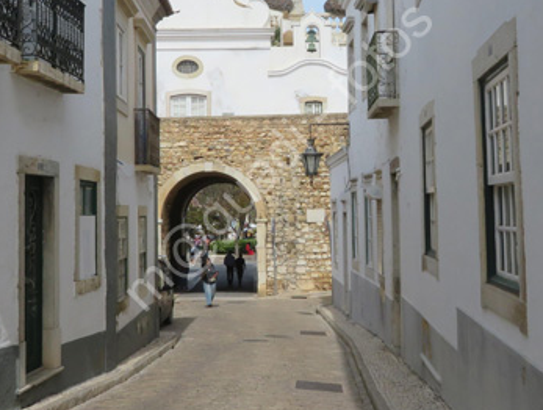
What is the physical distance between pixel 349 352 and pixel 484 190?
23.0 feet

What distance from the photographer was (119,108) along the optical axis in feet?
40.5

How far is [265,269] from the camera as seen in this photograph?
84.9 ft

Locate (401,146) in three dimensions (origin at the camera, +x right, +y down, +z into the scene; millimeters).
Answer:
(1699, -770, 10843)

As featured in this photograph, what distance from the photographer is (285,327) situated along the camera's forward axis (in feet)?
56.8

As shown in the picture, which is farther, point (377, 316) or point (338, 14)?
point (338, 14)

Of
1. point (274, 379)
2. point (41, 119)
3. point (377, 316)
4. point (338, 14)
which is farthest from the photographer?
point (338, 14)

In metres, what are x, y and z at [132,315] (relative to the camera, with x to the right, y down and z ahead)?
(-2.12, 1.67, 12.76)

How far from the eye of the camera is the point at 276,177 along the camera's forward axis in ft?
83.9

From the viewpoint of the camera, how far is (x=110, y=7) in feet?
35.8

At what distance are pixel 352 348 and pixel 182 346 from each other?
10.6ft

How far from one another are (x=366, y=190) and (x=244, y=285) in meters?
17.6

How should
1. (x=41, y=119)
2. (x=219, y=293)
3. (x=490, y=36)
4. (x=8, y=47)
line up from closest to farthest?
(x=490, y=36) < (x=8, y=47) < (x=41, y=119) < (x=219, y=293)

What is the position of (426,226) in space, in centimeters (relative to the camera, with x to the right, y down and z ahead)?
(174, 23, 936)

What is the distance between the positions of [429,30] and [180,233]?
71.5 feet

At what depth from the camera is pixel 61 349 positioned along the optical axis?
29.3ft

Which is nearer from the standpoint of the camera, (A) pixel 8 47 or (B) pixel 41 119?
(A) pixel 8 47

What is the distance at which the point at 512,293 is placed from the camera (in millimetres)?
5430

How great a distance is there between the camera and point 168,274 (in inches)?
753

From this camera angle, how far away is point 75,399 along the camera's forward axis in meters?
8.51

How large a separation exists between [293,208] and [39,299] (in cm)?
1714

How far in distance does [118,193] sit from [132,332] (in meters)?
2.18

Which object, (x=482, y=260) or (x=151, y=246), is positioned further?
(x=151, y=246)
